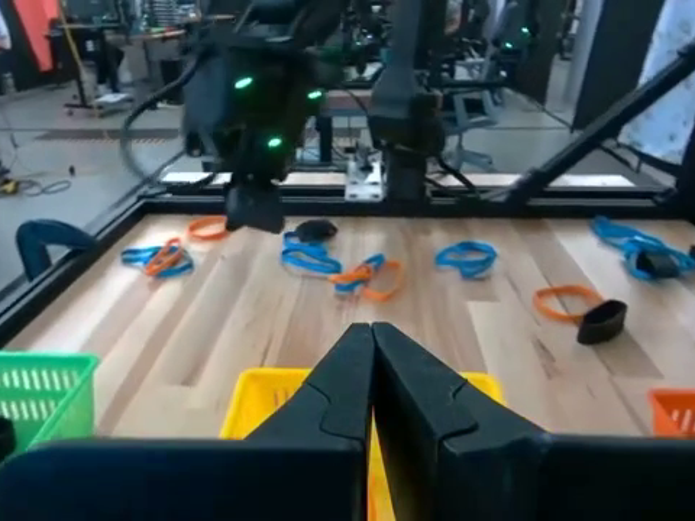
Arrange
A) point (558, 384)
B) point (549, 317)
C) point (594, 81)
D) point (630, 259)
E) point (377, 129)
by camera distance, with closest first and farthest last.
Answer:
point (558, 384) < point (549, 317) < point (630, 259) < point (377, 129) < point (594, 81)

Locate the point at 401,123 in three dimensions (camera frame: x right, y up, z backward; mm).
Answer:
(64, 162, -560)

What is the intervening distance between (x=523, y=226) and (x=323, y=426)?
0.589 m

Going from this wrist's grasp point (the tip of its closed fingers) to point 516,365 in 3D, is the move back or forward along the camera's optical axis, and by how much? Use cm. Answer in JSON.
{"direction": "forward", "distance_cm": 26.2}

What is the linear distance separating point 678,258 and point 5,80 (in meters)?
5.694

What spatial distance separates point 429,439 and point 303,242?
1.648 feet

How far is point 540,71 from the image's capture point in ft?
15.701

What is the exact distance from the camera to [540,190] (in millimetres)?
614

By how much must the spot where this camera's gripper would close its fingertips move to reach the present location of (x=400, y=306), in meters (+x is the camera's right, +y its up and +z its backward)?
(0.043, -0.023, -0.338)

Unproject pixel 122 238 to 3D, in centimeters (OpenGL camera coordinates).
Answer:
(-28.4, 2.8, -58.1)

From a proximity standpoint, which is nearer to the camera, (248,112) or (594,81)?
(248,112)

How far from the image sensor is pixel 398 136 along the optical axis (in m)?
0.577

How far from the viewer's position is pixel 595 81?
358.8 cm

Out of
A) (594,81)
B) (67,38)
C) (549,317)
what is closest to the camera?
(549,317)

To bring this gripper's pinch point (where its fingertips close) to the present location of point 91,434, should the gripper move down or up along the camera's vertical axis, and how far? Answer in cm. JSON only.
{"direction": "down", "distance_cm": 9.9}

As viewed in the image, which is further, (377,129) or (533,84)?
(533,84)

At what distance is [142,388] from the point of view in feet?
1.152

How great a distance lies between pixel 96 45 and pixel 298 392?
18.955 ft

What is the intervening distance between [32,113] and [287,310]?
5737 mm

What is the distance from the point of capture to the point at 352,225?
0.611 metres

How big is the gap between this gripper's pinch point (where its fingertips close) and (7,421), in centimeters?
29.8

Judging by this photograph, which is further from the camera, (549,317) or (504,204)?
(504,204)

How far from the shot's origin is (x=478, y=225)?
606mm

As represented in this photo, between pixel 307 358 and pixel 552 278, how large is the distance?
272 millimetres

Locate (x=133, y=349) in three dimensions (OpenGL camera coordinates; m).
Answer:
(-0.182, -0.076, -0.392)

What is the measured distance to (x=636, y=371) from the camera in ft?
1.201

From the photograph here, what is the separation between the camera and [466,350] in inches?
15.30
